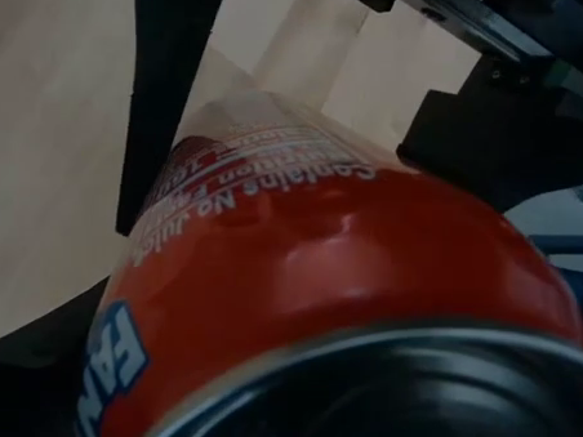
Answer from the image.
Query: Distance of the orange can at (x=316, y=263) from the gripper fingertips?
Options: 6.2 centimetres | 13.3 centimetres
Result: 6.2 centimetres
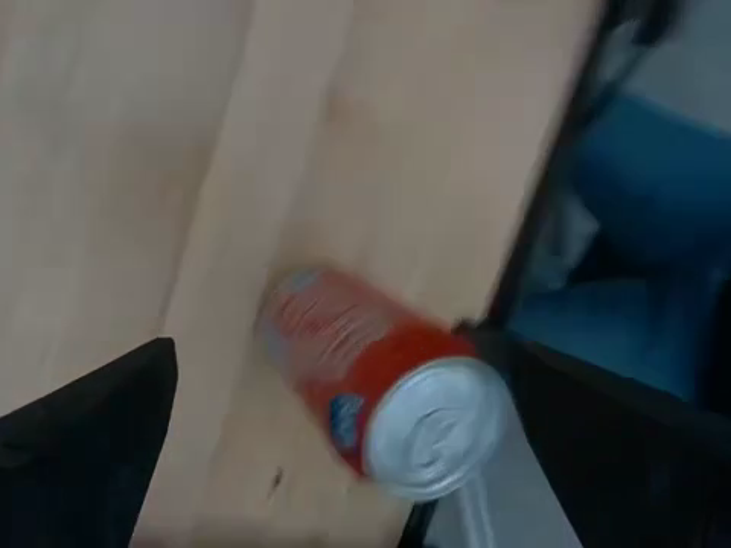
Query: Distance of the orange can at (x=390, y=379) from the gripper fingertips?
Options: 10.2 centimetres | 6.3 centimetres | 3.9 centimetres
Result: 6.3 centimetres
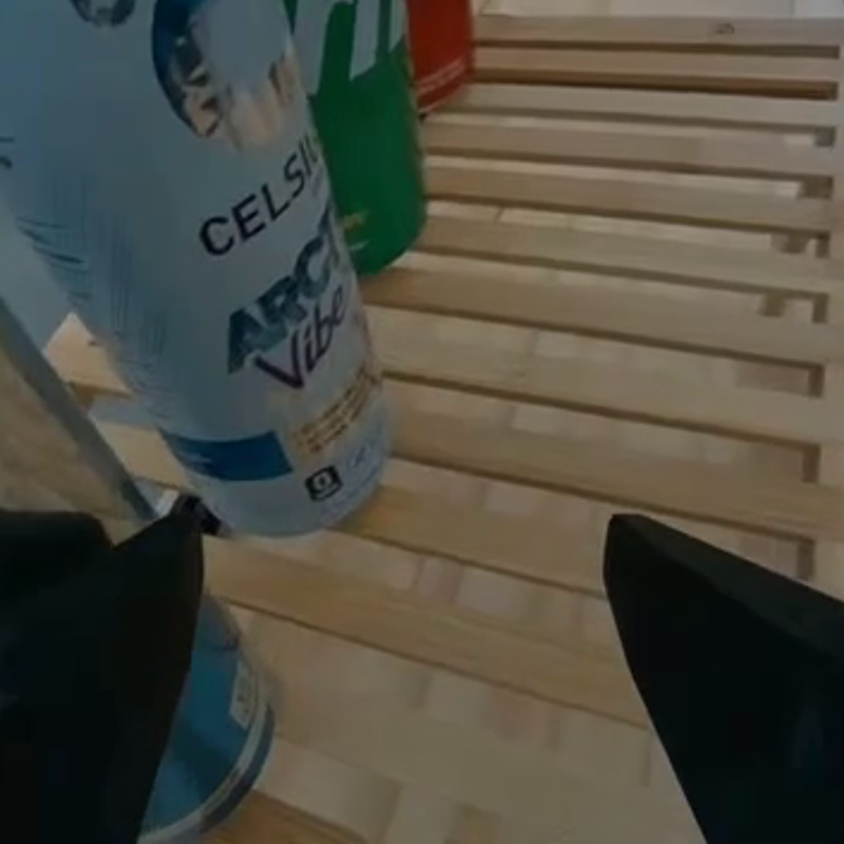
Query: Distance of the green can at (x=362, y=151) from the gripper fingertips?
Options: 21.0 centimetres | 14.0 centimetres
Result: 14.0 centimetres
